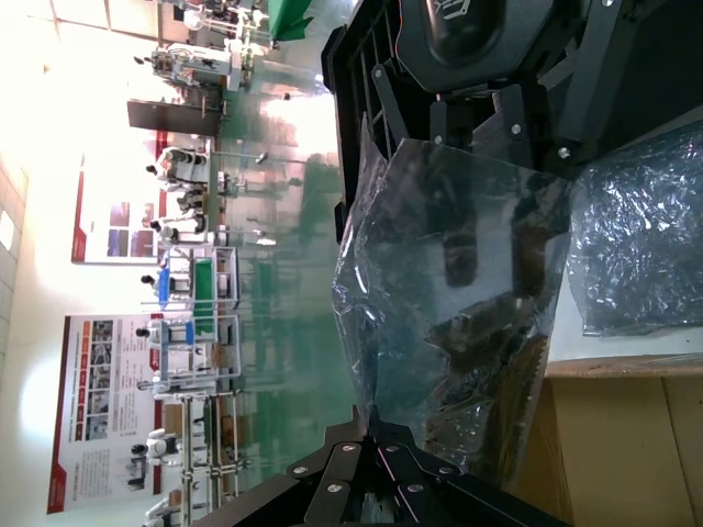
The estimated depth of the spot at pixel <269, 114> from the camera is 5.213 meters.
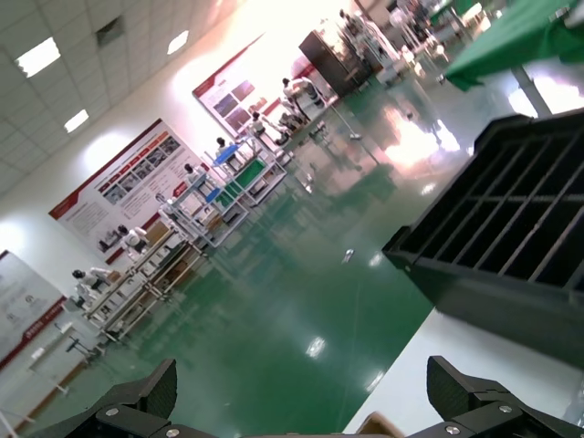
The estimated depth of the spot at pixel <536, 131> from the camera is 0.558 meters.
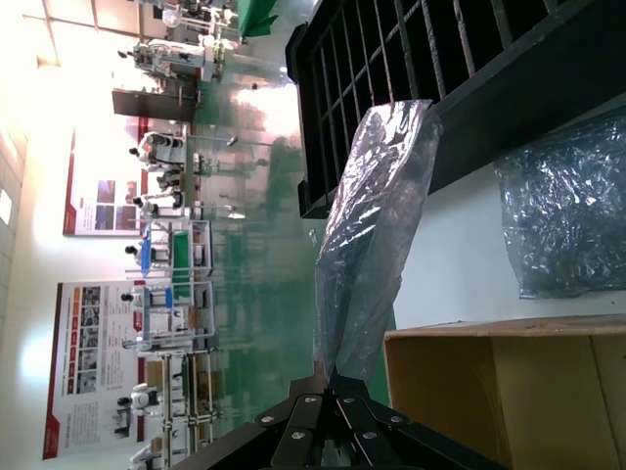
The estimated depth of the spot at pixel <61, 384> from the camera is 6.012 meters.
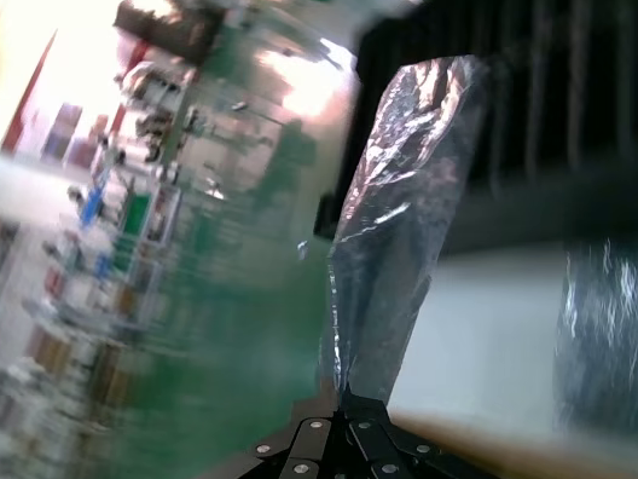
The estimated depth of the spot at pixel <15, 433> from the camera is 5.233 meters.
